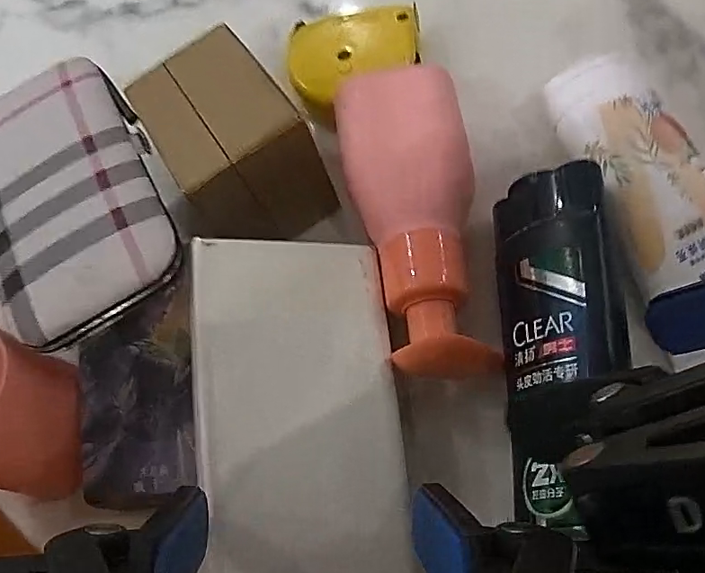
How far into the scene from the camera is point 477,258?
233mm

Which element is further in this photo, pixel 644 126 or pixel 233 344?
pixel 644 126

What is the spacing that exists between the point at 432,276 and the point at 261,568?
9.5 centimetres

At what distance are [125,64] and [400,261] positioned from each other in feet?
0.642

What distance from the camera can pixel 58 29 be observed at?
1.095 feet

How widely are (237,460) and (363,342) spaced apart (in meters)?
0.048

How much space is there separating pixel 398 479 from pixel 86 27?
0.294 metres

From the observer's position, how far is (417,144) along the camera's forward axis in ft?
0.675

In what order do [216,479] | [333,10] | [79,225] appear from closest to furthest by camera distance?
[216,479], [79,225], [333,10]

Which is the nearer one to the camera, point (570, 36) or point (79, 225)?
point (79, 225)

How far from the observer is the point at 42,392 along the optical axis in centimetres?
19.9

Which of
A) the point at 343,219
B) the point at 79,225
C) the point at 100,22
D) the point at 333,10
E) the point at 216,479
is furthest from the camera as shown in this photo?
the point at 100,22

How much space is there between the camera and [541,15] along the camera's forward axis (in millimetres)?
270

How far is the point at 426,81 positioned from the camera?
0.702 feet

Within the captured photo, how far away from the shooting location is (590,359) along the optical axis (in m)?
0.178

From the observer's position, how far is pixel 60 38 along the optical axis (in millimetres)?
330

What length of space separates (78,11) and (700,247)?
0.332 metres

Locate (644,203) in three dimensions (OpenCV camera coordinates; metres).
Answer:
(0.096, -0.028, 0.206)

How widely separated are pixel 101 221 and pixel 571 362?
0.142 metres

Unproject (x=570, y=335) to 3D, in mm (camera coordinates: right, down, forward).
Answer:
(61, 13, 182)

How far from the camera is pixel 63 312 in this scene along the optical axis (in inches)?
7.23

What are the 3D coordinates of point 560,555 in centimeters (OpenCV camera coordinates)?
(3.1, 3.9, 9.0)

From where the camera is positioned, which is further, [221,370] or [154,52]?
[154,52]
